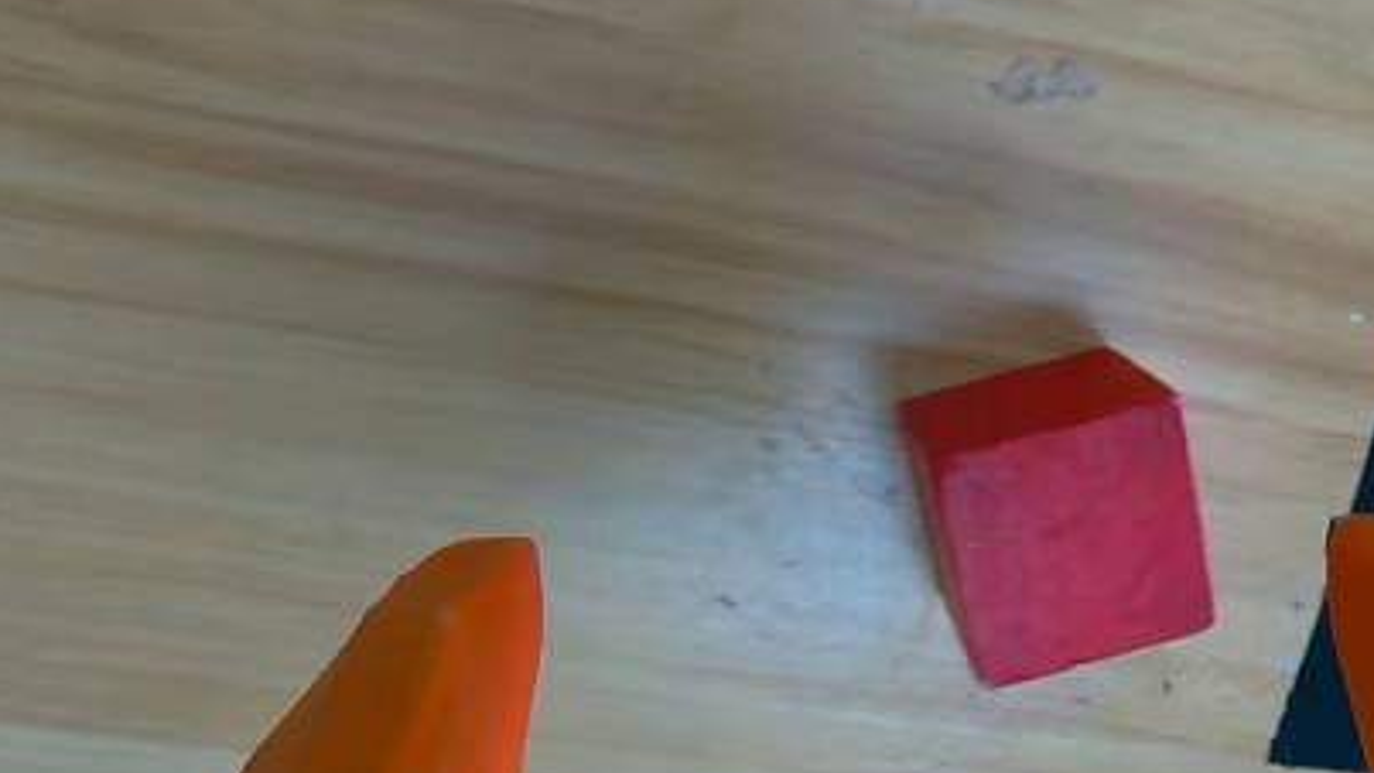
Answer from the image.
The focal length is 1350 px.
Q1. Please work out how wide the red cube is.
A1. 4.1cm

